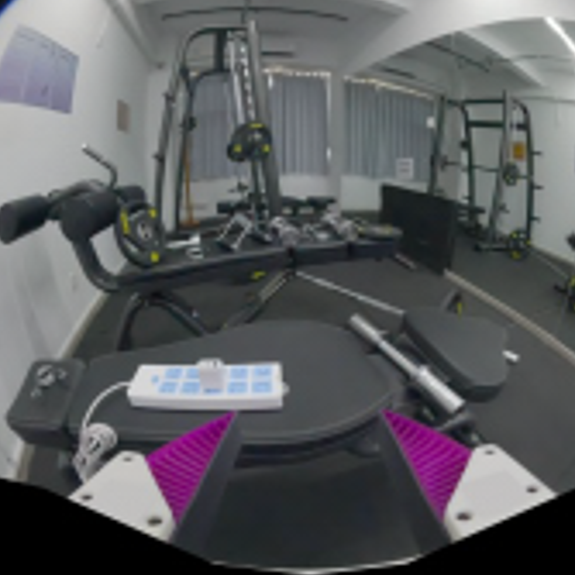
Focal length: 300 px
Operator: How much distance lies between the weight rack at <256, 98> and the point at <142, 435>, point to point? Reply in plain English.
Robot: The distance from the weight rack at <256, 98> to the point at <142, 435> is 2.37 metres.
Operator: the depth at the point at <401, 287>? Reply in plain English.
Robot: Looking through the camera, the point at <401, 287> is about 2.26 metres away.
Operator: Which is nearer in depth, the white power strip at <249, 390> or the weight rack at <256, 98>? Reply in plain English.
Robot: Out of the white power strip at <249, 390> and the weight rack at <256, 98>, closest to the camera is the white power strip.
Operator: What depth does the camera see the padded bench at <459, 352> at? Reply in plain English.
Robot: The padded bench at <459, 352> is at a depth of 0.62 metres.
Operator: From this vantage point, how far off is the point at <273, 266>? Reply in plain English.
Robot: From the viewpoint of this photo, the point at <273, 266> is 1.12 metres away.
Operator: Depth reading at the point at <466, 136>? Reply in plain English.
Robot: The camera depth at the point at <466, 136> is 4.09 metres.
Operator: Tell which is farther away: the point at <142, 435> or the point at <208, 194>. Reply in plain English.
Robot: Comparing the point at <142, 435> with the point at <208, 194>, the object at greater depth is the point at <208, 194>.
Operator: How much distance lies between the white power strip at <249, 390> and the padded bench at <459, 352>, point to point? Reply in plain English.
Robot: The 3D distance between the white power strip at <249, 390> and the padded bench at <459, 352> comes to 0.49 metres.
